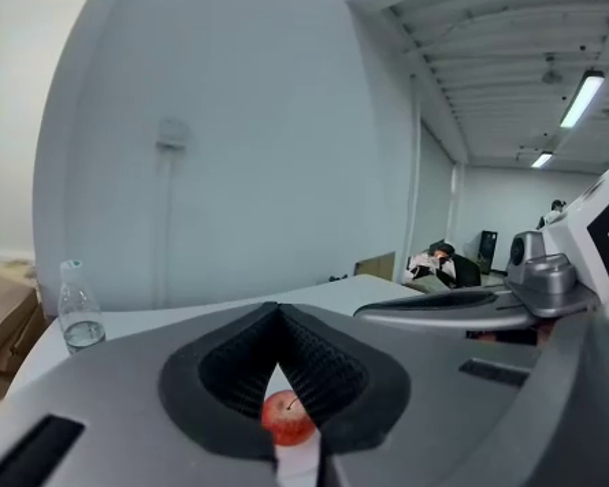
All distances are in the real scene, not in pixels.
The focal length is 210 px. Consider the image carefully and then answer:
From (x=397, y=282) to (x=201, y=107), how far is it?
208.1 centimetres

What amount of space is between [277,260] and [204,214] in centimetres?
35.9

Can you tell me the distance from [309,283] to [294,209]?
1.274 feet

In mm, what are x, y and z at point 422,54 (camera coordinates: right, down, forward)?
(1223, -1729, 1367)

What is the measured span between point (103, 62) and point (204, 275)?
2.344 feet

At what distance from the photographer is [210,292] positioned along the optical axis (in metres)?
0.67

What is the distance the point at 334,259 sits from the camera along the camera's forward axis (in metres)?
1.12

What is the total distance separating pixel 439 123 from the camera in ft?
8.11

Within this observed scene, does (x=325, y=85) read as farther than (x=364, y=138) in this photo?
No

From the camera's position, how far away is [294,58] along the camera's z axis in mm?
643

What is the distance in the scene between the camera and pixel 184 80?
0.41 meters

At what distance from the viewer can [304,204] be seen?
876mm

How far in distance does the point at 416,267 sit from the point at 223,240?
2546 mm

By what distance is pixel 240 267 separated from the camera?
0.73m

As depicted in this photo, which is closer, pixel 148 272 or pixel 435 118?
pixel 148 272

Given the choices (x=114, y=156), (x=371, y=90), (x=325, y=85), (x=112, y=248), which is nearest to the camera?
(x=114, y=156)

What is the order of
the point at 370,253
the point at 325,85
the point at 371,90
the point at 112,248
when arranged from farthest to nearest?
the point at 370,253 → the point at 371,90 → the point at 325,85 → the point at 112,248

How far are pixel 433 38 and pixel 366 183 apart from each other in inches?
63.58

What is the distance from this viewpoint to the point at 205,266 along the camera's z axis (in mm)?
639

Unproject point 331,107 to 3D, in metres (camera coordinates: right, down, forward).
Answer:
(0.149, -0.640, 0.853)

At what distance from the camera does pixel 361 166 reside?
1126 millimetres

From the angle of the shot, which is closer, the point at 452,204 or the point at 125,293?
the point at 125,293

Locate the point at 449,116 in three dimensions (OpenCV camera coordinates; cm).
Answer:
(219.7, -171.8, 239.2)
